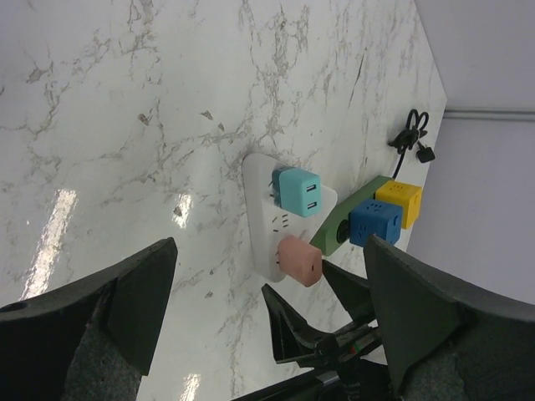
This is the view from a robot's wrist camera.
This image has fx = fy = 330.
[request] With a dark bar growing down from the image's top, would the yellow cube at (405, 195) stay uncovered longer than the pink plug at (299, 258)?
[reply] No.
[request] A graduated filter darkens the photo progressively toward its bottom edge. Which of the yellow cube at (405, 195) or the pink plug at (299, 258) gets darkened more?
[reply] The pink plug.
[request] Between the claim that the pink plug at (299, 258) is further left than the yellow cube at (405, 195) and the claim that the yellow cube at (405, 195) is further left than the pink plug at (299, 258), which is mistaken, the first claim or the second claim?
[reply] The second claim.
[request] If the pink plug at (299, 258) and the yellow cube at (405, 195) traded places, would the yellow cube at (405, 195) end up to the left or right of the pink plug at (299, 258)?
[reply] Left.
